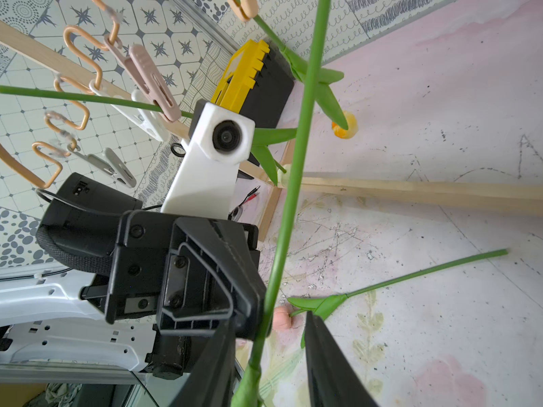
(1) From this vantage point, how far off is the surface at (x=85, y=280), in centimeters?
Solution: 24.7
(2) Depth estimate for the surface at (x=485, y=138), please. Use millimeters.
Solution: 282
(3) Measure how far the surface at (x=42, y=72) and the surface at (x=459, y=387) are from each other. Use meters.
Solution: 0.901
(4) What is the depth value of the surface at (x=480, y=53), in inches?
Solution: 12.8
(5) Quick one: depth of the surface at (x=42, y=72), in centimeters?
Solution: 52.2
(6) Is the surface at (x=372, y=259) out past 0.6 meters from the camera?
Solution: Nope.
